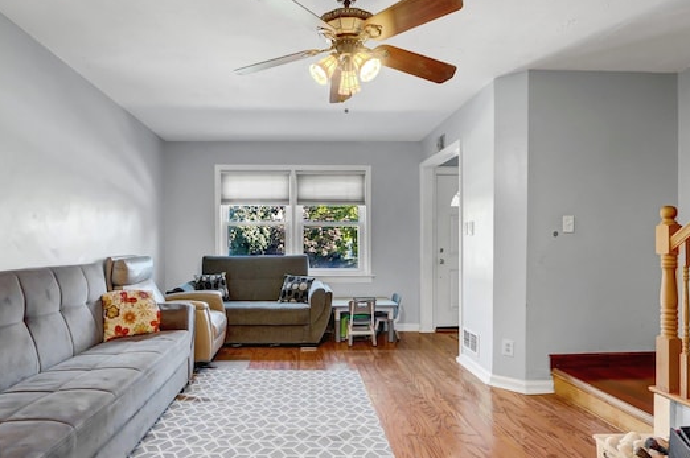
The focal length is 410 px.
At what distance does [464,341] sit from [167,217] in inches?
156

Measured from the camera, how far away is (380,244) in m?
5.53

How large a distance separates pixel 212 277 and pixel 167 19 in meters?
3.07

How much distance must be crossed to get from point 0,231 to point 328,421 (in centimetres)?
232

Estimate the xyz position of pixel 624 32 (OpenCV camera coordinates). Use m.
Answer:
(1.80, -1.27, 2.84)

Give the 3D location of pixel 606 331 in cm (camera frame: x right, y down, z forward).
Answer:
(208, 83, 343)

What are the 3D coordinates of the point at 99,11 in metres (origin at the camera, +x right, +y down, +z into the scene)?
(-1.43, -1.27, 2.31)

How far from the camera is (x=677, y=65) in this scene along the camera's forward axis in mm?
3422

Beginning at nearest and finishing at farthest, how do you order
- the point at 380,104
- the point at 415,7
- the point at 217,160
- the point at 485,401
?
the point at 415,7, the point at 485,401, the point at 380,104, the point at 217,160

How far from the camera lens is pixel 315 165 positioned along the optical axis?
5.49 meters

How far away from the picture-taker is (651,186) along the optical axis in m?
3.52

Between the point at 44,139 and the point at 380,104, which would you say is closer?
the point at 44,139

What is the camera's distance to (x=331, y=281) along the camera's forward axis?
5484 millimetres

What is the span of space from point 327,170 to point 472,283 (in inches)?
100

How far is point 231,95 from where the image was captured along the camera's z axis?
370cm

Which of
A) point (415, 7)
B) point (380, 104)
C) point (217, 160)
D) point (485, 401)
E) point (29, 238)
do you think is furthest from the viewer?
point (217, 160)

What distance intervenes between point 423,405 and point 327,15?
2586 millimetres

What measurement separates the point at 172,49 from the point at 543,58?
269 cm

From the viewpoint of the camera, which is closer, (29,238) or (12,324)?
(12,324)

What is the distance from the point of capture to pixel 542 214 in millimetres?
3387

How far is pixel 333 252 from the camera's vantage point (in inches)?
220

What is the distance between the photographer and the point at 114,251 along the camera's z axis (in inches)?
147
